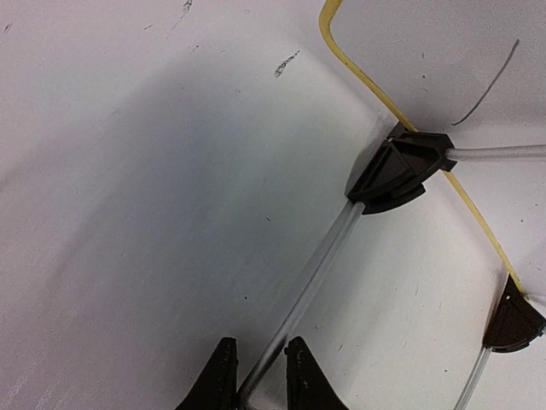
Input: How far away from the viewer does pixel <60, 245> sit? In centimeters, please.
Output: 8.3
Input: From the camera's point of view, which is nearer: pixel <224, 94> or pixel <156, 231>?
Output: pixel <156, 231>
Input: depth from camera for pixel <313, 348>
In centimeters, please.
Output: 10.5
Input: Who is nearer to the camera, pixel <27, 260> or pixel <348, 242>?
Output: pixel <27, 260>
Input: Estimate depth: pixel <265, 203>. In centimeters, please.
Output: 11.5
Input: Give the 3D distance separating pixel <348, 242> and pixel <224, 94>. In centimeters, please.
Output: 8.4
